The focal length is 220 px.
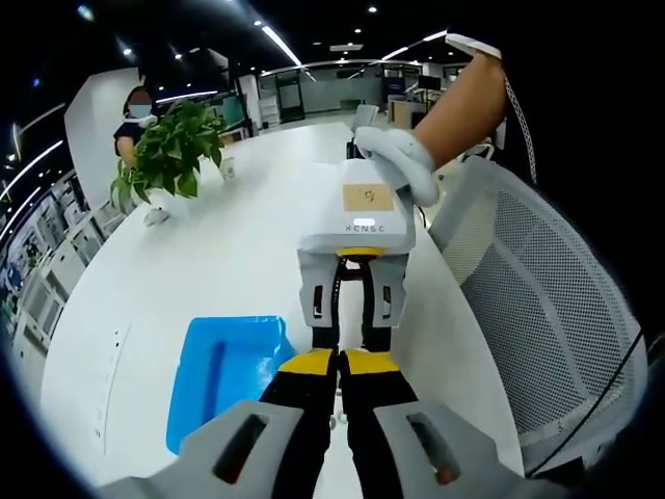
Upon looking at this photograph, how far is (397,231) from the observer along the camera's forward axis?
0.340ft

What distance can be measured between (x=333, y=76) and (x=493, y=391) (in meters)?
7.069

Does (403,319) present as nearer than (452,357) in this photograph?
No

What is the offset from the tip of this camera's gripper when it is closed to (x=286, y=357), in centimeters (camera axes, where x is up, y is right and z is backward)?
(-5.0, -5.5, -8.7)

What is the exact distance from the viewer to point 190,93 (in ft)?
11.184

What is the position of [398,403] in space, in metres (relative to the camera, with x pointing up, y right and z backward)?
(-0.049, 0.020, -0.056)

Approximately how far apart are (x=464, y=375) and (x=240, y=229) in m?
0.473

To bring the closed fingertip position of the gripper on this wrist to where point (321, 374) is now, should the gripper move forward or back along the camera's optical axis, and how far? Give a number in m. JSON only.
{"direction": "back", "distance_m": 0.034}

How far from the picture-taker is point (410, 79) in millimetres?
4433

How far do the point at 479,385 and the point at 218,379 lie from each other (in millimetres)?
298

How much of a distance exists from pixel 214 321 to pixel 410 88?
5.997 metres

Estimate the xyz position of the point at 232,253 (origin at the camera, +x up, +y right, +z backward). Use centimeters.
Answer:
(-0.4, -19.9, -38.4)

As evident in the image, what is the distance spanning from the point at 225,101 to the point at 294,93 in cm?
534.7

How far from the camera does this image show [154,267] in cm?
37.7

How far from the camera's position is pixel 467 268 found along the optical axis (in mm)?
325

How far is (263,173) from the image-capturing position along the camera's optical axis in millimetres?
709

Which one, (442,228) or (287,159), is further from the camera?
(287,159)

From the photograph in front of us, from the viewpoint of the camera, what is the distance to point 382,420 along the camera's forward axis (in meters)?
0.047

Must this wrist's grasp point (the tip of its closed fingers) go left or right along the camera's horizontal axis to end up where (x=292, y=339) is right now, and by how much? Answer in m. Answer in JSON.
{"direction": "left", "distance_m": 0.057}

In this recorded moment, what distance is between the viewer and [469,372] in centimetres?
18.3

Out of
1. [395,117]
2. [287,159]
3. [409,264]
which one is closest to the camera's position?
[409,264]

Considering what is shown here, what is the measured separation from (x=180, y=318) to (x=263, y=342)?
0.554ft

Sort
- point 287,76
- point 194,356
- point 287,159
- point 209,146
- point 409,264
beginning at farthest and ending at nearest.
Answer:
1. point 287,76
2. point 287,159
3. point 209,146
4. point 409,264
5. point 194,356

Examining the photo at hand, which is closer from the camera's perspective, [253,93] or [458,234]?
[458,234]

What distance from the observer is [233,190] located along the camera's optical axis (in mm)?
625

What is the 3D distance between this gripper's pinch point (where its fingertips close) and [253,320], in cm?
13.2

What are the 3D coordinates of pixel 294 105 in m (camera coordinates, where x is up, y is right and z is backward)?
(4.374, -1.276, -5.494)
